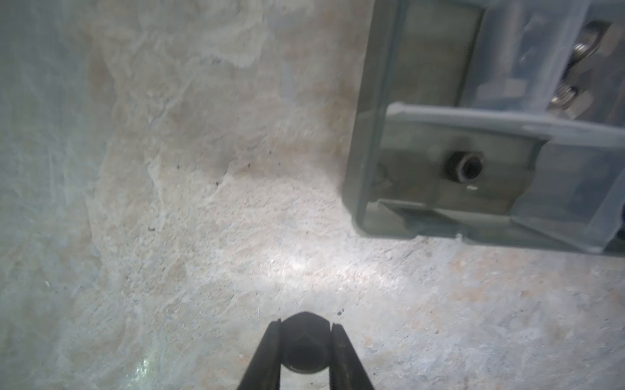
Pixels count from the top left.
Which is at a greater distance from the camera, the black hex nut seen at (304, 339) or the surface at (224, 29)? surface at (224, 29)
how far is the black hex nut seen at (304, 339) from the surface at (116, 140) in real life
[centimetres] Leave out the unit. 16.0
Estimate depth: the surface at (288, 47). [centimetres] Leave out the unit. 13.5
